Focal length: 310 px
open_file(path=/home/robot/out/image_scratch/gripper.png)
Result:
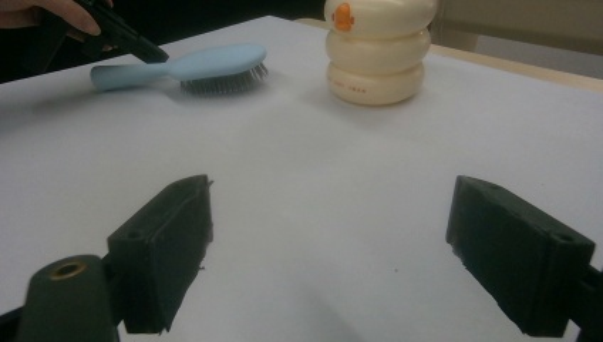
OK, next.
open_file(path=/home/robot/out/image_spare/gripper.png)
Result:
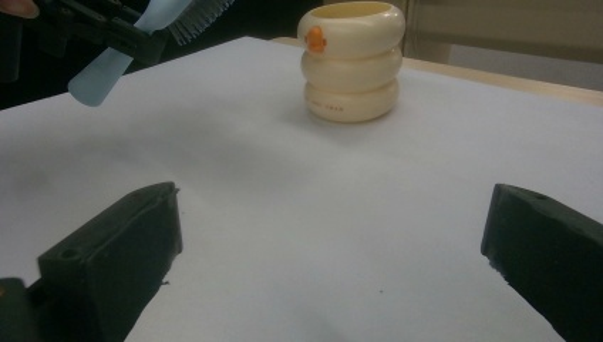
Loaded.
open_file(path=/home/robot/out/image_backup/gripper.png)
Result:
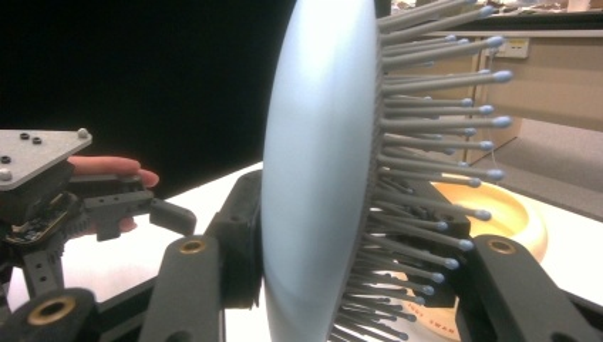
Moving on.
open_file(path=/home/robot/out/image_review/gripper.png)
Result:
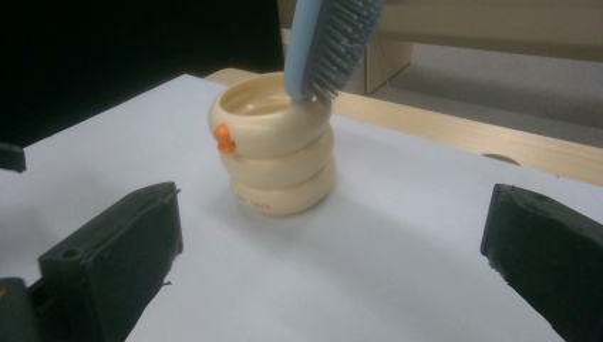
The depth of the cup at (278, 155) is 24 cm.
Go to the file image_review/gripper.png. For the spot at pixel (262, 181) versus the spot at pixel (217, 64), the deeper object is the spot at pixel (217, 64).
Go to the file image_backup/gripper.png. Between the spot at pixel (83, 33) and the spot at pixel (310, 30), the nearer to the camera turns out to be the spot at pixel (310, 30).
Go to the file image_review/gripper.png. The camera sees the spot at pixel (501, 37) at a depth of 133 cm.
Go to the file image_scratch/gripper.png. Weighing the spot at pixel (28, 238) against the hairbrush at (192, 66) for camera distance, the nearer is the spot at pixel (28, 238).
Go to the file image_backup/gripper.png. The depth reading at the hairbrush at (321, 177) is 6 cm.
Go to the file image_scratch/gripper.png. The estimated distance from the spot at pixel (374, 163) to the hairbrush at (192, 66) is 23 cm.
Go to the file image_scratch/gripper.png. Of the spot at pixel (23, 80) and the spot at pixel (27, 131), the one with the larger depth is the spot at pixel (23, 80).
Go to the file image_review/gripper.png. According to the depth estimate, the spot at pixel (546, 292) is 7 cm from the camera.
